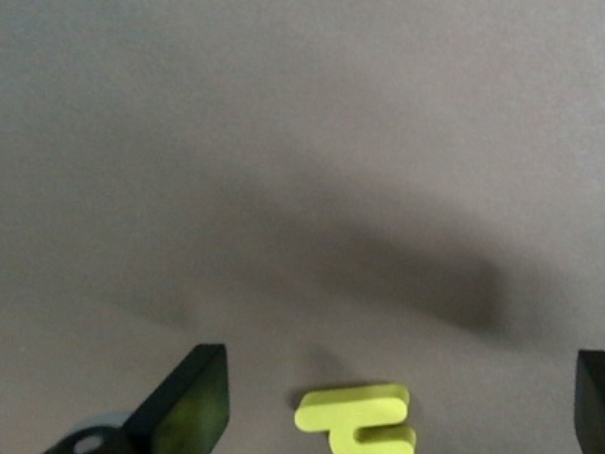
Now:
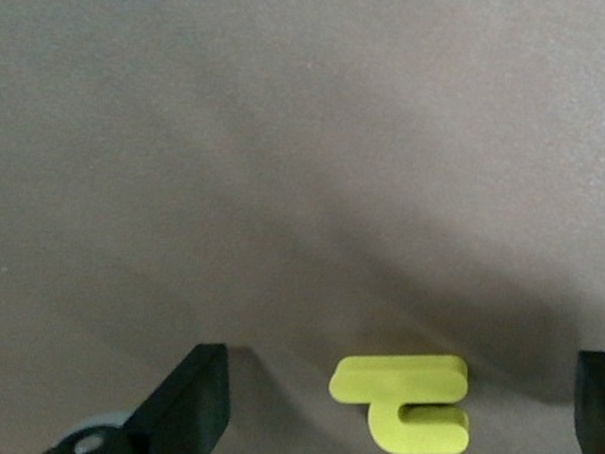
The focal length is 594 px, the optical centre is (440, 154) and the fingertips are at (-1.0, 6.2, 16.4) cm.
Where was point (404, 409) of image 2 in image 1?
[359, 432]
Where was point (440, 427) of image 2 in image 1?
[391, 444]
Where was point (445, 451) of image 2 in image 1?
out of view
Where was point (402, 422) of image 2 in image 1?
[358, 442]
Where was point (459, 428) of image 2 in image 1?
[406, 444]
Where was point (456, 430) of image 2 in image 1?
[404, 445]
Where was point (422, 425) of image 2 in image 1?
[375, 444]
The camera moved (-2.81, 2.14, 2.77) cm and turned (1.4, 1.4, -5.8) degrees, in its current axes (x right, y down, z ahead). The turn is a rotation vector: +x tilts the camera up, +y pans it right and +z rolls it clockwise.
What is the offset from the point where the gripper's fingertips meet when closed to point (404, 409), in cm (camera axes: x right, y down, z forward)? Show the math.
Same point in image 1: (359, 432)
Lens distortion: small
Corrected for the turn = (359, 432) rotated by (-1.4, -1.4, 5.8) degrees = (314, 441)
Parallax in x = 314 − 404 = -90 px
Pixels from centre = 314 − 440 = -126 px
Depth = (focal length × move right − pixels from centre × move ahead) / parallax = (594 × (-2.81) − (-126) × 2.77) / (-90) = (-1669.14 − (-349.02)) / (-90) = -1320.12 / (-90) = 14.7 cm
Right of the camera = (x − centre x) × depth / focal length = (404 − 440) × 14.7 / 594 = -0.9 cm
Down from the camera = (y − centre y) × depth / focal length = (409 − 154) × 14.7 / 594 = 6.3 cm
Offset = (right, down, depth) − fingertips = (-0.9, 6.3, 14.7) − (-1.0, 6.2, 16.4) = (0.1, 0.1, -1.7) cm
Is that point where the fingertips would close? yes
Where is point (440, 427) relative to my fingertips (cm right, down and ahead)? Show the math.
Same point in image 1: (391, 444)
Lens distortion: small
Corrected for the turn = (391, 444) rotated by (-1.4, -1.4, 5.8) degrees = (345, 456)
Parallax in x = 345 − 440 = -95 px
Pixels from centre = 345 − 440 = -95 px
Depth = (focal length × move right − pixels from centre × move ahead) / parallax = (594 × (-2.81) − (-95) × 2.77) / (-95) = (-1669.14 − (-263.15)) / (-95) = -1405.99 / (-95) = 14.8 cm
Right of the camera = (x − centre x) × depth / focal length = (440 − 440) × 14.8 / 594 = 0.0 cm
Down from the camera = (y − centre y) × depth / focal length = (427 − 154) × 14.8 / 594 = 6.8 cm
Offset = (right, down, depth) − fingertips = (0.0, 6.8, 14.8) − (-1.0, 6.2, 16.4) = (1.0, 0.6, -1.6) cm
Is that point where the fingertips would close? yes
